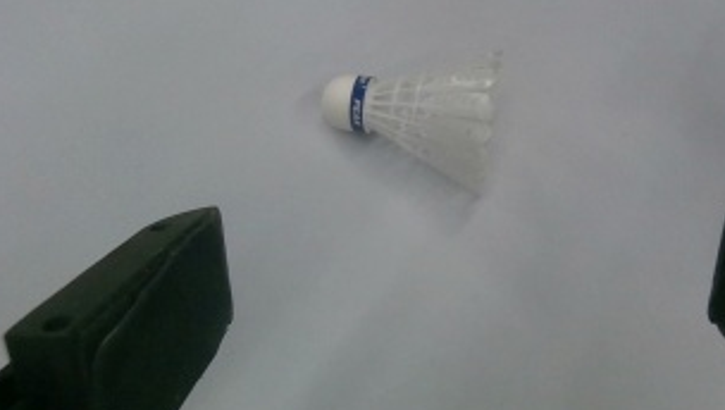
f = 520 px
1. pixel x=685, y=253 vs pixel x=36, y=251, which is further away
pixel x=685, y=253
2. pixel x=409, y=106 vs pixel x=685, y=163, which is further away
pixel x=685, y=163
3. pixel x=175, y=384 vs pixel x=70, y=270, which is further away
pixel x=70, y=270
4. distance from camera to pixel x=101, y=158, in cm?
22.5
